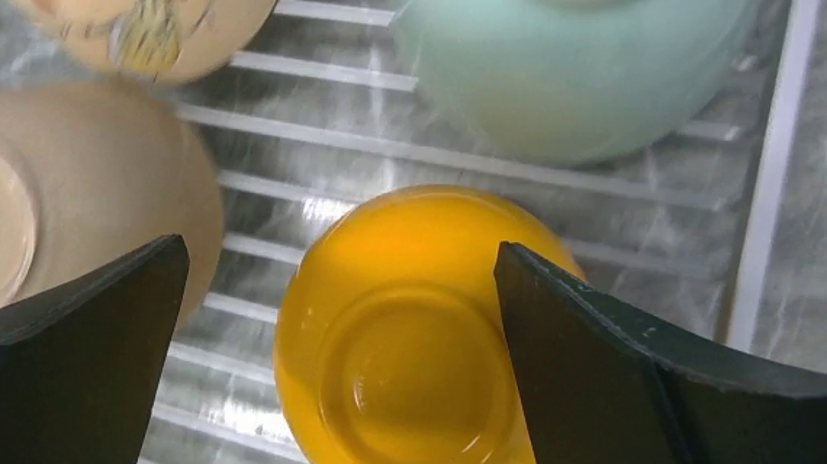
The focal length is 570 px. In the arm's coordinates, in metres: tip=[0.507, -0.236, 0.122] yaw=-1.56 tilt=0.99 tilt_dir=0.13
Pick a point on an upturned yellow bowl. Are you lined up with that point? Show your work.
Upturned yellow bowl: at (408, 363)
Going straight down, the gripper lands at: (341, 252)
Error right in the picture: about 0.019 m
Error up in the picture: about -0.026 m
Picture right, in the arm's axes = (cos(yaw), sin(yaw)) = (cos(-1.56), sin(-1.56)) = (0.011, -1.000)
Picture up, in the arm's axes = (-sin(yaw), cos(yaw)) = (1.000, 0.011)
Move = error right * picture right + error up * picture up = 0.019 * (0.011, -1.000) + (-0.026) * (1.000, 0.011) = (-0.026, -0.019) m
Target = tip + move = (0.507, -0.236) + (-0.026, -0.019) = (0.481, -0.255) m
Distance to move = sqrt((-0.026)^2 + (-0.019)^2) = 0.032 m
Lined up (within 0.02 m)? 0.032 >= 0.02, so no
